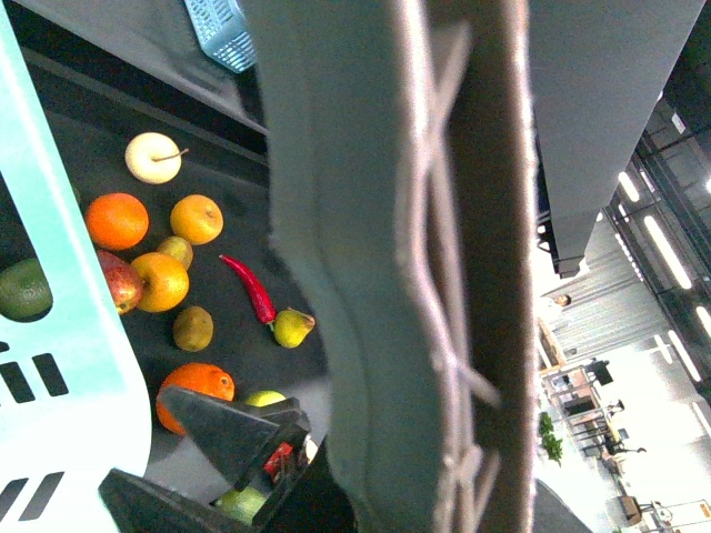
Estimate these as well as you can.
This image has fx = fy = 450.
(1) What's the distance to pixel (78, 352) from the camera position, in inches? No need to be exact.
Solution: approximately 8 inches
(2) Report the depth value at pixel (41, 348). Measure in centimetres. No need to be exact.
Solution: approximately 20 centimetres
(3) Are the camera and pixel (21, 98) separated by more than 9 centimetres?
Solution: yes
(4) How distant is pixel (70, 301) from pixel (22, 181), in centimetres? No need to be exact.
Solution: approximately 5 centimetres
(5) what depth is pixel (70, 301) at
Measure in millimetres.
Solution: approximately 193 millimetres
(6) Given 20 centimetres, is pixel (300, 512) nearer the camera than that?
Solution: yes
